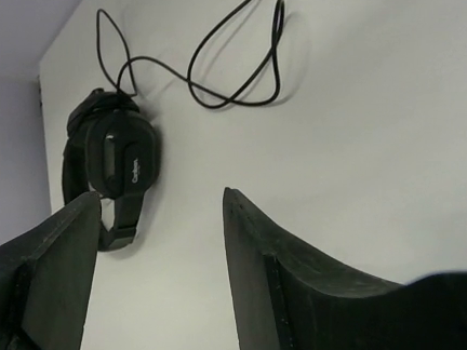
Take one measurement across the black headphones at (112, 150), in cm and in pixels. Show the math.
Real size: about 16.9 cm
Endpoints: (102, 250), (119, 92)
Size in pixels = sqrt((119 - 102)^2 + (250 - 92)^2) = 159 px
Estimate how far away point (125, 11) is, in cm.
52.2
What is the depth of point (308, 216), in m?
0.298
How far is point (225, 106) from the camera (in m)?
0.373
